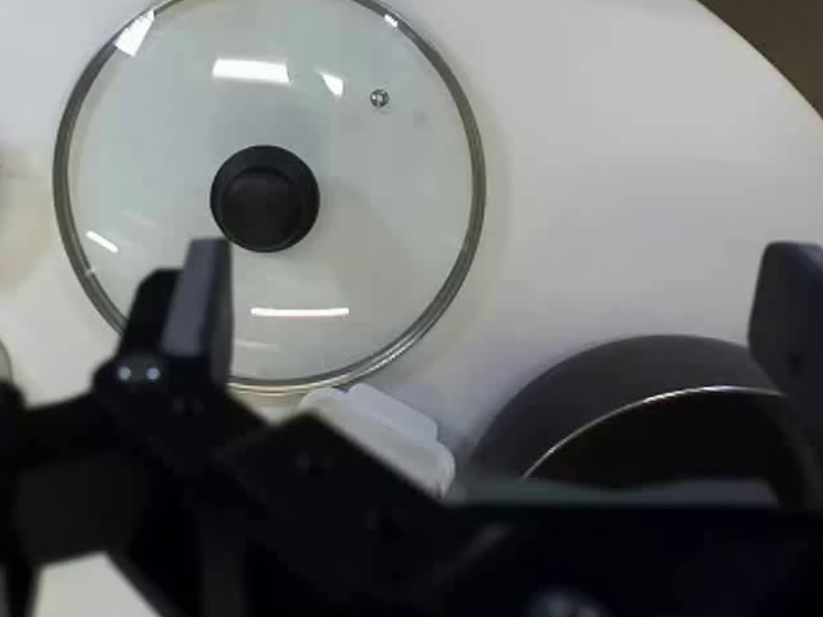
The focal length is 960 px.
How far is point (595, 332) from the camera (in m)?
0.561
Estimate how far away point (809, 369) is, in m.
0.144
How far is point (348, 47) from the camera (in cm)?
54.2
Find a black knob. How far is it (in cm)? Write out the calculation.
Location: (265, 189)
Endpoints: (210, 199), (318, 199)
Apparent span = 318 − 210 = 108 px
Physical span ≈ 5.7 cm
Distance from the camera = focal length × physical span / apparent span = 960 × 5.7 / 108 = 50.7 cm
